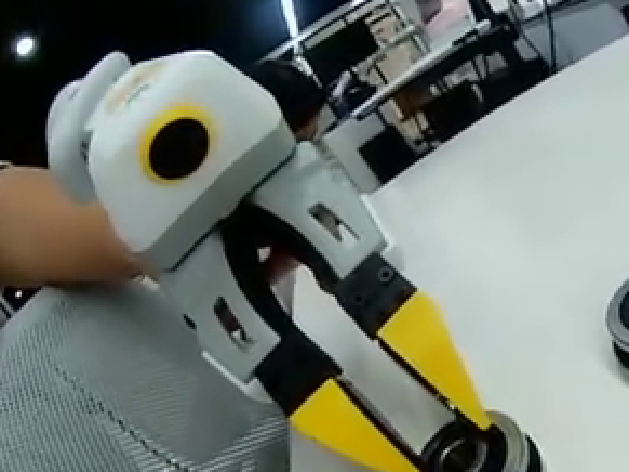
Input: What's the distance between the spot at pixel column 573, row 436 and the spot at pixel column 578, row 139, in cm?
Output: Straight line: 28.4 cm.
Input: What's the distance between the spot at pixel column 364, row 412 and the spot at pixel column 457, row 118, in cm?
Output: Straight line: 308.8 cm.
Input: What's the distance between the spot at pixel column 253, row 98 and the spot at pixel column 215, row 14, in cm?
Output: Straight line: 444.2 cm.
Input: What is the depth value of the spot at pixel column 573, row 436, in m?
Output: 0.119 m, roughly.
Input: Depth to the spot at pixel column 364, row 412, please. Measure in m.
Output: 0.134 m, roughly.
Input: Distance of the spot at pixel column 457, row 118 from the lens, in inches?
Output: I'd estimate 116.3 in.
